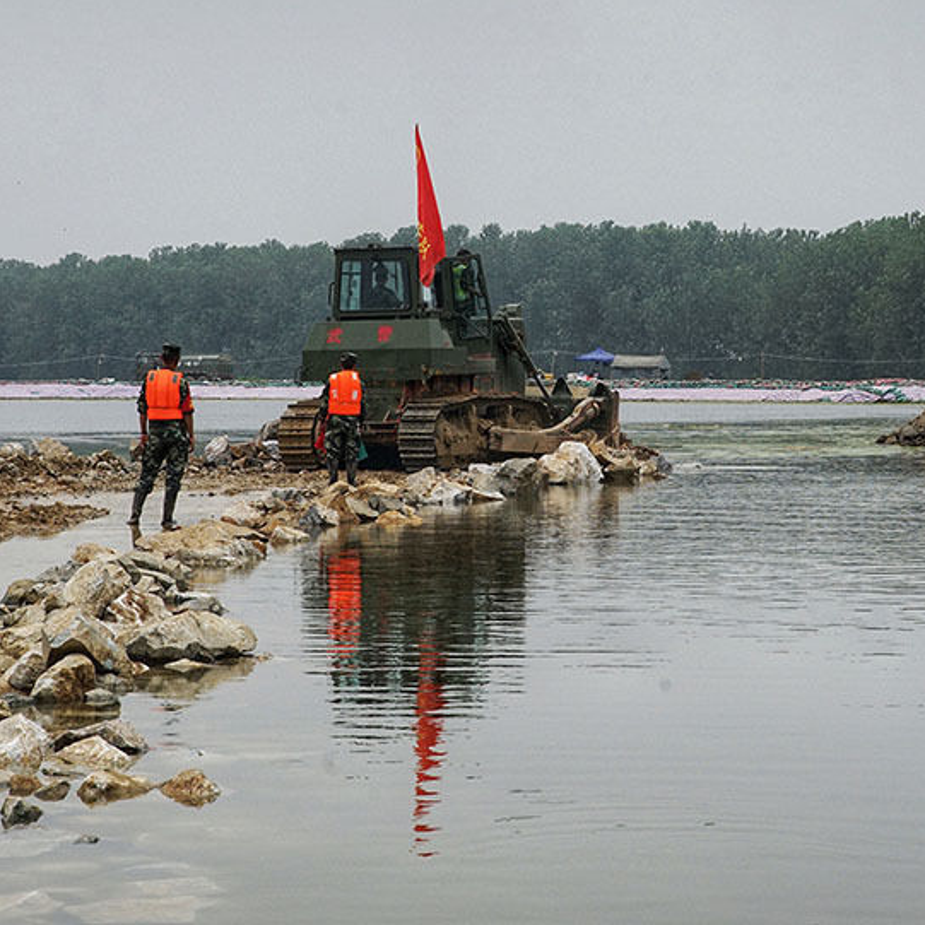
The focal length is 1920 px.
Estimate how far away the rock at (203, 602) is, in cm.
1243.0
